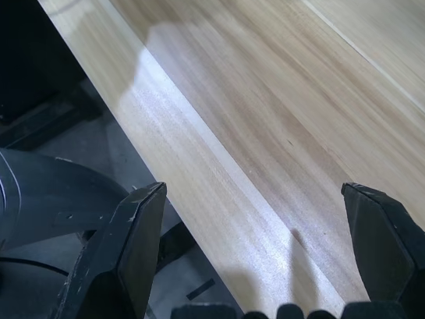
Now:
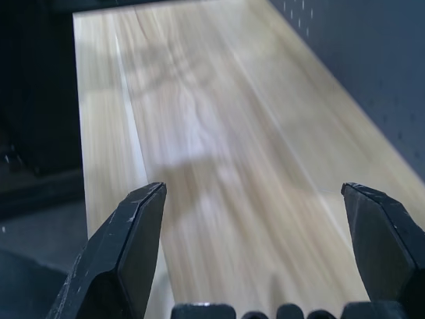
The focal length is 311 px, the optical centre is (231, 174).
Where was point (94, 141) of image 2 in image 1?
[65, 11]
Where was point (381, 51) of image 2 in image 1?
out of view
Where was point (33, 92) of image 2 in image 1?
out of view
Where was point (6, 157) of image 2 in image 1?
out of view
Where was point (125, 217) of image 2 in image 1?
on the gripper
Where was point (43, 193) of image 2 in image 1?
[21, 135]
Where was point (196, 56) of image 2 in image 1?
out of view
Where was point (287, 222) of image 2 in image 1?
[279, 28]
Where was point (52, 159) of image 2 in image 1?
[13, 100]
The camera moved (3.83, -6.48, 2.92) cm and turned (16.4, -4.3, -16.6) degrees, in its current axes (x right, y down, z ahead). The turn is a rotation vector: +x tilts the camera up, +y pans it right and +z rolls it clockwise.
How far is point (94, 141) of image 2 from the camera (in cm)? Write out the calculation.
Same point in image 1: (65, 11)
Lens distortion: small
With the camera's turn undone = (65, 11) rotated by (-16.4, 4.3, 16.6) degrees = (144, 83)
Parallax in y = 83 - 141 = -58 px
Pixels from centre = 83 - 174 = -91 px
Depth = (focal length · move down - pixels from centre · move ahead) / parallax = (311 · (-6.48) - (-91) · 2.92) / (-58) = (-2015.28 - (-265.72)) / (-58) = -1749.56 / (-58) = 30.2 cm
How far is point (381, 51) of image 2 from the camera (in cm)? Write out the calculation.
Same point in image 1: out of view, so can't triangulate
Depth ≈ 28.3 cm
